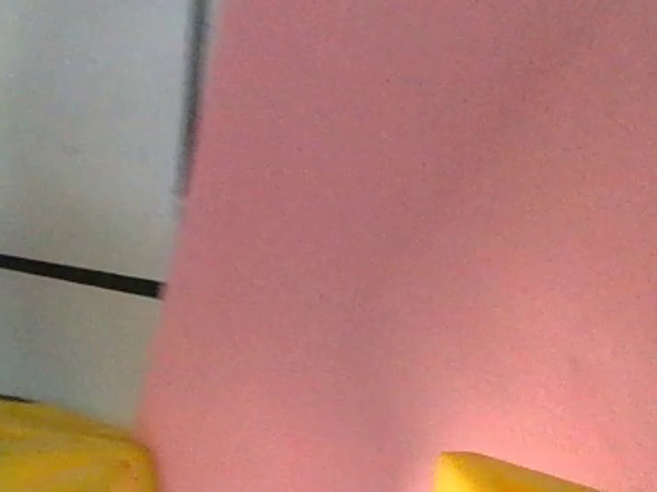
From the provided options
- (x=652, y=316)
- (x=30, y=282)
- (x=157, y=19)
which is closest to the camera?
(x=652, y=316)

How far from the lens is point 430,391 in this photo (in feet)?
0.413

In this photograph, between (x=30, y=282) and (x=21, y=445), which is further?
(x=30, y=282)

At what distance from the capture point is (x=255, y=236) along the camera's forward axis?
0.147 meters

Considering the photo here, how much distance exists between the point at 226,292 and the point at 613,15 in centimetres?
8.7

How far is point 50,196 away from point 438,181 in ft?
0.357

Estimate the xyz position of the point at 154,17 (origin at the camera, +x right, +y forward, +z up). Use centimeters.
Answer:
(-4.0, 16.4, 5.3)

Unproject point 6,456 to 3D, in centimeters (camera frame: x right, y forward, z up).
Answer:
(-5.4, 11.9, -3.6)

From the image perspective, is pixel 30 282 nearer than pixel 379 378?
No

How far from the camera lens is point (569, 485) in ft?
0.268

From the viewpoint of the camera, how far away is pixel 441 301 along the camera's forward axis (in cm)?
12.5

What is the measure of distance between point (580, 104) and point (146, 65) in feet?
0.321

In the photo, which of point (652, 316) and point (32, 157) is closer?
point (652, 316)

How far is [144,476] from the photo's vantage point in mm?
149

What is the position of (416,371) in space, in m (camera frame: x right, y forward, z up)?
(0.015, 0.127, -0.021)

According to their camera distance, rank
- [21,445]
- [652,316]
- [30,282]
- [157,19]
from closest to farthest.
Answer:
[652,316] < [21,445] < [157,19] < [30,282]

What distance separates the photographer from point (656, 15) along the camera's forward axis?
10.7 centimetres

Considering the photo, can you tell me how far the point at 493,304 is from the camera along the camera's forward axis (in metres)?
0.120

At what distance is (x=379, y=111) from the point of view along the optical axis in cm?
13.2

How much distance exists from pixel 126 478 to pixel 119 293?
8.2cm

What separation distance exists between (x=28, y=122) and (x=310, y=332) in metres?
0.106

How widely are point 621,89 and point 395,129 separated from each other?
0.037 metres

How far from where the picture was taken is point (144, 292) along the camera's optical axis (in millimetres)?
165
